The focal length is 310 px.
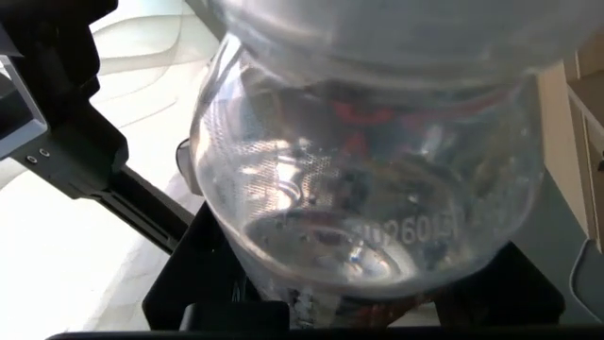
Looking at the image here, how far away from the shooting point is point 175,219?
351 mm

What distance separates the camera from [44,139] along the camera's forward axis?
0.235 meters

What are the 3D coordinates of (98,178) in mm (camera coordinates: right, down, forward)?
(-182, 9, 270)

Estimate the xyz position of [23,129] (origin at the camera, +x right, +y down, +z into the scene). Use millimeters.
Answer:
(-213, -28, 230)

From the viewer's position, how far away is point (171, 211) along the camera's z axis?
348mm

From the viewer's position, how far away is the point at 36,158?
10.02 inches

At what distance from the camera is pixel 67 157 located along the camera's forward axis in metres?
0.251

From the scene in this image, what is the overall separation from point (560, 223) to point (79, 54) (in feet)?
4.619

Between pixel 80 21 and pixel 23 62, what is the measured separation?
44 mm

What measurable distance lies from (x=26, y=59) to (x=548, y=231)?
1.414 m

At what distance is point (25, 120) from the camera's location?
0.751 ft

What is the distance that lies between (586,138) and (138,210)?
2.361 ft

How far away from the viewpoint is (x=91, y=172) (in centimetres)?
26.4

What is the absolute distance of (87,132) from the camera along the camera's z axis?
24.9 cm

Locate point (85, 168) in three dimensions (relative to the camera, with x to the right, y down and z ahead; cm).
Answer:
(-18.8, 0.1, 26.1)

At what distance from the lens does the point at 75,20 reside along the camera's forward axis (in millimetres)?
197
